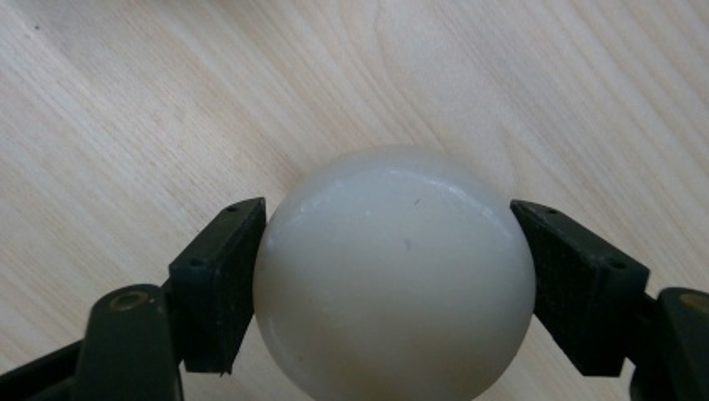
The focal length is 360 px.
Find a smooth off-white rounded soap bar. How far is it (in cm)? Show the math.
Position in the image: (395, 271)
Edge pixels: (255, 274), (534, 274)
Size in pixels = 534 - 255 = 279 px
Physical size ≈ 6.3 cm
Depth = focal length * physical size / size in pixels = 360 * 6.3 / 279 = 8.1 cm
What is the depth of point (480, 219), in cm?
7.7
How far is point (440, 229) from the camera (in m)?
0.076
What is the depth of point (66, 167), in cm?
14.0
